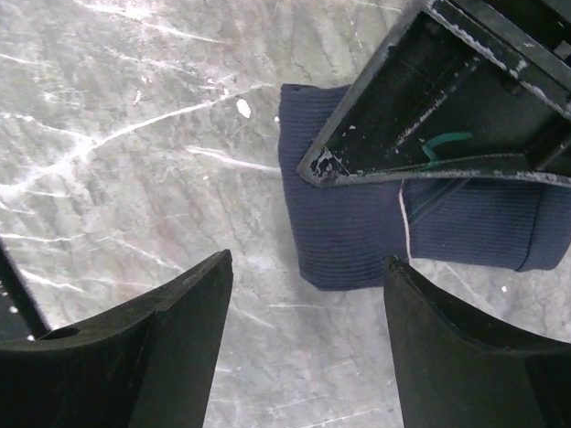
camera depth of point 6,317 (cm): 22.4
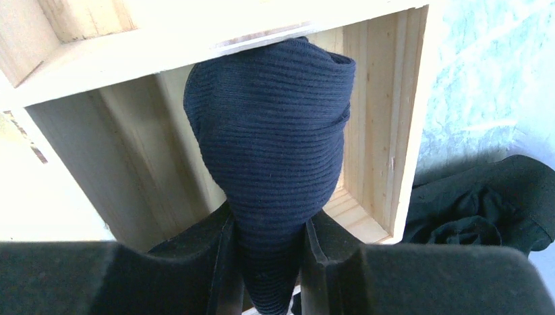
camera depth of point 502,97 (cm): 20.5
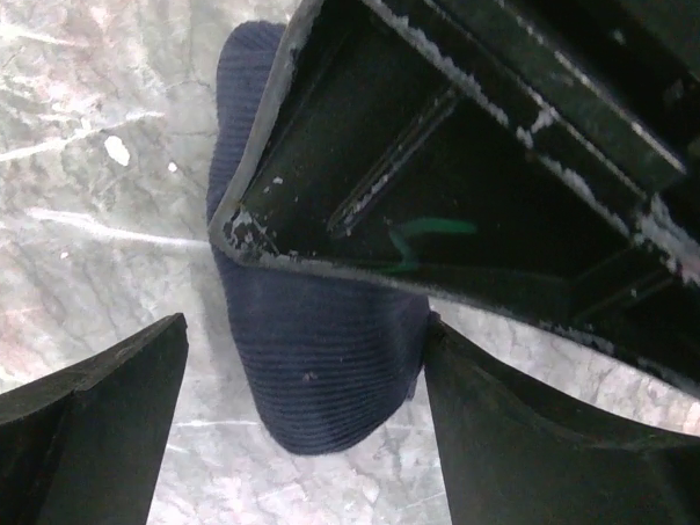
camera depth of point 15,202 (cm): 13.8
